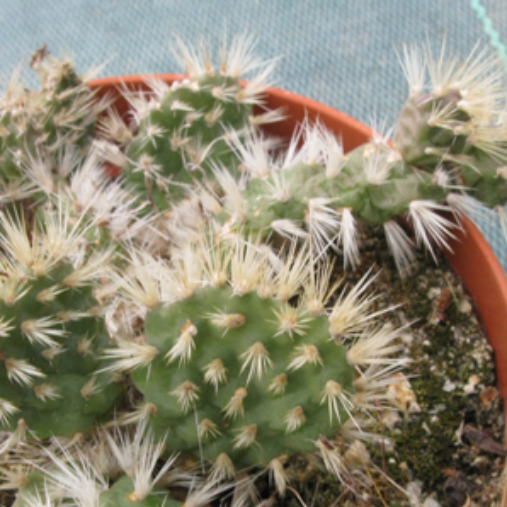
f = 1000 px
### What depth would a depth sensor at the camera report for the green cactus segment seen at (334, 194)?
21 cm

